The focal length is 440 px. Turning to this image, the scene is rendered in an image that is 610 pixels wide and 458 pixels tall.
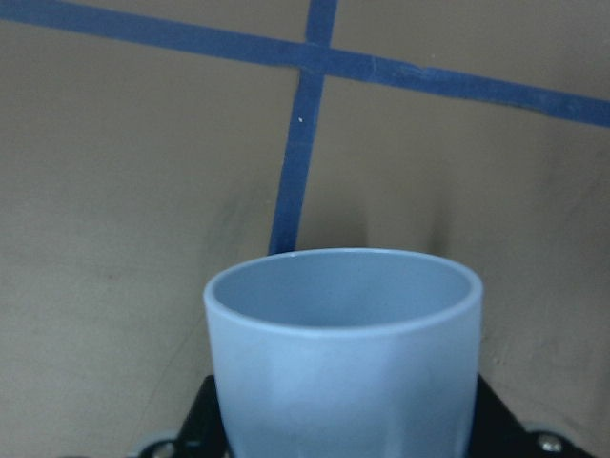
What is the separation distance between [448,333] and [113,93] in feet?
0.472

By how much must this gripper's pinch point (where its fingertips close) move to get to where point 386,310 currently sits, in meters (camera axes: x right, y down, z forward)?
(0.018, -0.027, 0.008)

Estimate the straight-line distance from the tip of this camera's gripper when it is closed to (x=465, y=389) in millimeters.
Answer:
48

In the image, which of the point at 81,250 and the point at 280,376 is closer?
the point at 280,376

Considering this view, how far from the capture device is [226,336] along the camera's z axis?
124 mm

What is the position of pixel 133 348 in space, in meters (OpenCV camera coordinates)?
(-0.067, 0.046, 0.173)

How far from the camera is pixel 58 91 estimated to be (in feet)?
0.539

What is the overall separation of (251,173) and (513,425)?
11.8cm

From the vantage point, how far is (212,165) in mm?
169

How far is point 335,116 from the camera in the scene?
0.169 m

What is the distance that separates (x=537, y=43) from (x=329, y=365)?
0.149m

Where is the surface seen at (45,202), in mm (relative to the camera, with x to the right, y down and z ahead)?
(-99, -11, 167)

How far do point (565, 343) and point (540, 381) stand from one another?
0.018m

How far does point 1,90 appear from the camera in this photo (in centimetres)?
16.3

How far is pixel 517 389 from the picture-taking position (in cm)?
18.0

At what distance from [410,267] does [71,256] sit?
0.425 feet

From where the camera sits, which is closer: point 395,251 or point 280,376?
point 280,376

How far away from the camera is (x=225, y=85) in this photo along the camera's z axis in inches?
6.56

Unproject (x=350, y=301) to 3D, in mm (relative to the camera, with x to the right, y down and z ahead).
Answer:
(17, 27, 169)

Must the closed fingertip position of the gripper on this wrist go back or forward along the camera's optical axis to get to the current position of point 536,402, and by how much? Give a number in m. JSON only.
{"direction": "forward", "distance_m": 0.021}

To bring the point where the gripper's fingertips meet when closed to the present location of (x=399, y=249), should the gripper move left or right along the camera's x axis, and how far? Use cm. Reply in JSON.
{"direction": "right", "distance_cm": 2.5}

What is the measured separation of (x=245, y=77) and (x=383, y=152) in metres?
0.060

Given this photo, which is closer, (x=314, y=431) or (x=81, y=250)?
(x=314, y=431)

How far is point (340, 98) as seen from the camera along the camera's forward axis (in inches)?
6.64

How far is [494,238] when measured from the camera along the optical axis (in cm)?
17.5
